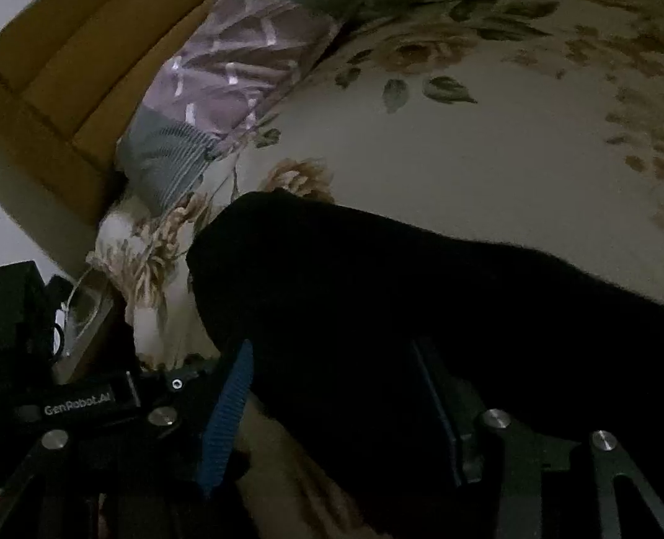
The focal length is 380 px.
Seen from the camera, of the spot at pixel (138, 352) and the cream floral bedspread at (550, 135) the further one is the spot at pixel (138, 352).
Seen from the camera, of the spot at pixel (293, 26) and the spot at pixel (58, 240) the further one is the spot at pixel (58, 240).
Seen from the camera, of the spot at pixel (123, 232) and the spot at pixel (527, 153) the further one is the spot at pixel (123, 232).
Seen from the camera, of the spot at pixel (210, 157) and the spot at pixel (191, 324) the further one is the spot at pixel (210, 157).
